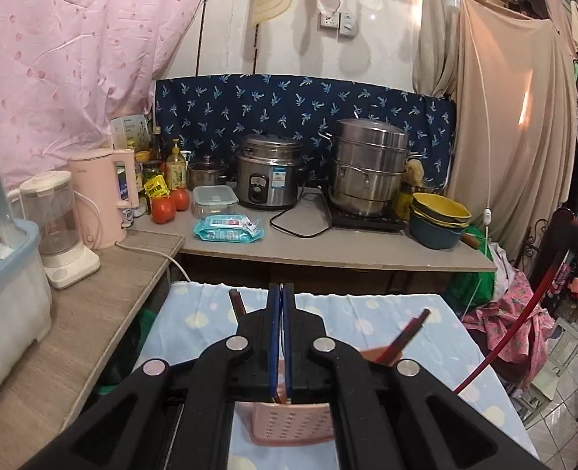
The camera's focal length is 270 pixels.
Please determine whether the spot at pixel column 448, row 222 is closer to the camera than the spot at pixel column 461, row 141. Reply YES or NO. YES
How do the spot at pixel column 433, row 219 and the spot at pixel column 304, row 127 compare, which is closer to the camera? spot at pixel column 433, row 219
Where along the depth axis is the spot at pixel column 178, row 108, counting from the camera in centimetres? Leave out the unit. 108.0
For the log: distance between the spot at pixel column 461, row 141 and the spot at pixel column 132, row 95 in centimetres? Leave out the unit. 147.1
Could you estimate how far the spot at pixel column 381, row 189 is from the camera in centimetres? Leave out the unit. 87.9
Estimate depth: the spot at pixel column 132, row 95. (in centimetres) Leave out the unit. 87.8
